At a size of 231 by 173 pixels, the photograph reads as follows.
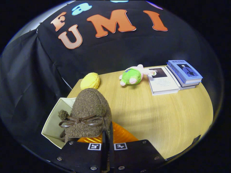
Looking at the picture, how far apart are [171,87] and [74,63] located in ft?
3.241

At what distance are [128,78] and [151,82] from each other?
138 mm

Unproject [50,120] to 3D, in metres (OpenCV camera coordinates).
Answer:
(-0.300, 0.179, 0.238)

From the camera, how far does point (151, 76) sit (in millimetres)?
482

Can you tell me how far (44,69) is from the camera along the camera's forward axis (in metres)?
0.687

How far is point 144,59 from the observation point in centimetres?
68.5

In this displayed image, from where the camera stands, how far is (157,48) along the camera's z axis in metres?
0.573

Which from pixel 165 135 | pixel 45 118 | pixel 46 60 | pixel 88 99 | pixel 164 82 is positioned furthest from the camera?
pixel 46 60

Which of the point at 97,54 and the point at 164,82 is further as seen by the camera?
the point at 97,54

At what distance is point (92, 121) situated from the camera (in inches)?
4.30

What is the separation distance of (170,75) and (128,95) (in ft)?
1.092

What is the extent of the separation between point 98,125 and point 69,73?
106.1cm

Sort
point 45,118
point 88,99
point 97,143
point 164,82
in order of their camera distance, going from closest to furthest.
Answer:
point 97,143 < point 88,99 < point 164,82 < point 45,118

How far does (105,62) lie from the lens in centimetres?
77.5

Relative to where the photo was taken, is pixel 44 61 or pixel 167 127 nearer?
pixel 167 127

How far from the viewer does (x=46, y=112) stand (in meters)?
0.643

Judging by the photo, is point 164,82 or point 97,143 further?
point 164,82

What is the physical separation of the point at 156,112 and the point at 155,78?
241mm

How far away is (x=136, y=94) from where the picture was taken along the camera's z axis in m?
0.457

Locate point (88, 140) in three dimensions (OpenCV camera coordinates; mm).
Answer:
(-33, 81, 76)

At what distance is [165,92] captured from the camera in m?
0.382

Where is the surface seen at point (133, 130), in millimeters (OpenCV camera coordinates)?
(86, 223, 292)

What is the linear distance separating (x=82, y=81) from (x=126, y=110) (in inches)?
16.23
